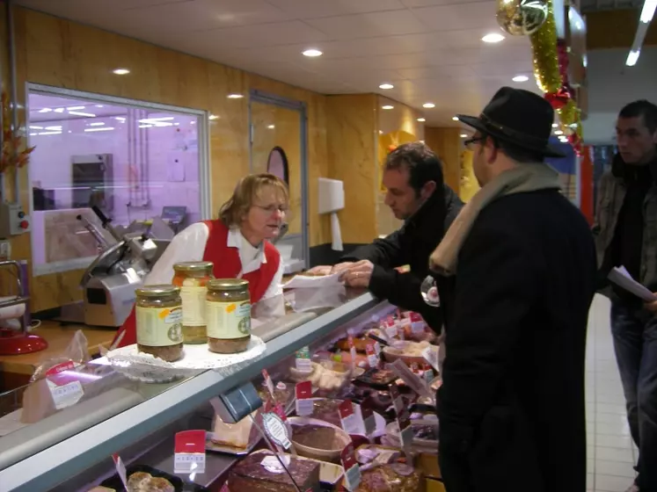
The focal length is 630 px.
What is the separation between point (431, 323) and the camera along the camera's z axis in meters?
2.38

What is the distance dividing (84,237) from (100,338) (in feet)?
3.67

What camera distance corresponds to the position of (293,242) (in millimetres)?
8062

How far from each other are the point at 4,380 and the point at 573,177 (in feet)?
71.1

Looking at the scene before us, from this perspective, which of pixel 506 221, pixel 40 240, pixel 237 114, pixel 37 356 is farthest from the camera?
pixel 237 114

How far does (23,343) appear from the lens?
3.73 metres

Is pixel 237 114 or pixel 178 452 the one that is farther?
pixel 237 114

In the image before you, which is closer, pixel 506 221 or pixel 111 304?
pixel 506 221

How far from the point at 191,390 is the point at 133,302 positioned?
3.09 meters

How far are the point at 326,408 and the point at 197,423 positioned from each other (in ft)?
1.79

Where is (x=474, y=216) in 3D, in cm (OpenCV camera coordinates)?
(40, -8, 170)

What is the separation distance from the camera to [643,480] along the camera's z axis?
131 inches

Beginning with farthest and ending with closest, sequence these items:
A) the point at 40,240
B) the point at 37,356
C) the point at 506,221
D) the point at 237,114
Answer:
the point at 237,114
the point at 40,240
the point at 37,356
the point at 506,221

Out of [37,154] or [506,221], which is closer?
[506,221]

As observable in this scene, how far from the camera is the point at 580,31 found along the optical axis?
3.51 metres

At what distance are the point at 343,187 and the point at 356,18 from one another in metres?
4.22

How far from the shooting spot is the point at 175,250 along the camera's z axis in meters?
2.72

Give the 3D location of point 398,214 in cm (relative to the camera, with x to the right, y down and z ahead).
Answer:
(30, -14, 272)

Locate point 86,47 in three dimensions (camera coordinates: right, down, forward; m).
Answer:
(-1.79, -1.48, 4.65)

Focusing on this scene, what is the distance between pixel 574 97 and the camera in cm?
501

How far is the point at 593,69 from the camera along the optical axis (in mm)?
8211

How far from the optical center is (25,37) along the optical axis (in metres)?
4.16

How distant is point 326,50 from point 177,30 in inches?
55.5
